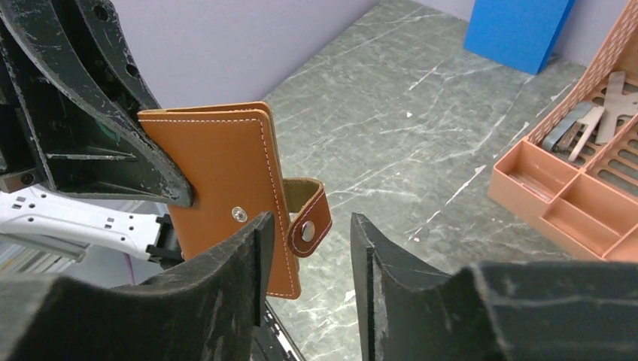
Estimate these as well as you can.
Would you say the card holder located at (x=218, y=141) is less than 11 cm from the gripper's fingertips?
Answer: Yes
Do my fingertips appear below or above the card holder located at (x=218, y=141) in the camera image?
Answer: Below
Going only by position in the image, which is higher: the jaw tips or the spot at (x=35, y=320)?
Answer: The jaw tips
